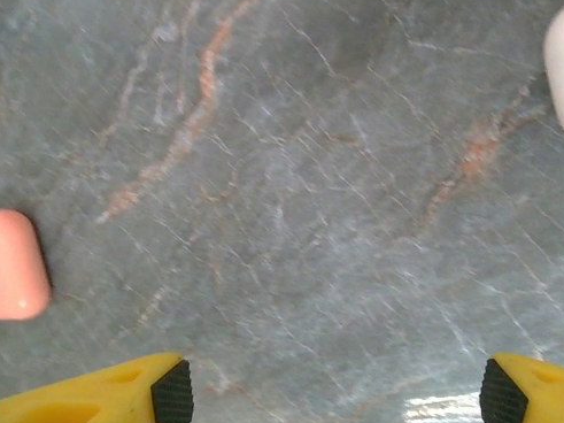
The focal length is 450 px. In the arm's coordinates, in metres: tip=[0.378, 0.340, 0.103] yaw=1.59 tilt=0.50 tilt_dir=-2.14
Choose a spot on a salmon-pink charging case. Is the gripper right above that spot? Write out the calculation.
Salmon-pink charging case: at (4, 262)
Where the gripper would land: (426, 262)
Error right in the image ≈ -0.211 m
Error up in the image ≈ -0.021 m
Image right, in the arm's axes = (cos(yaw), sin(yaw)) = (cos(1.59), sin(1.59)) = (-0.019, 1.000)
Image up, in the arm's axes = (-sin(yaw), cos(yaw)) = (-1.000, -0.019)
Move = error right · image right + error up · image up = -0.211 · (-0.019, 1.000) + (-0.021) · (-1.000, -0.019) = (0.025, -0.211) m
Target = tip + move = (0.378, 0.340) + (0.025, -0.211) = (0.403, 0.129) m
Length of the move = √(0.025² + (-0.211)²) = 0.212 m
Lined up (within 0.02 m)? 0.212 ≥ 0.02, so no
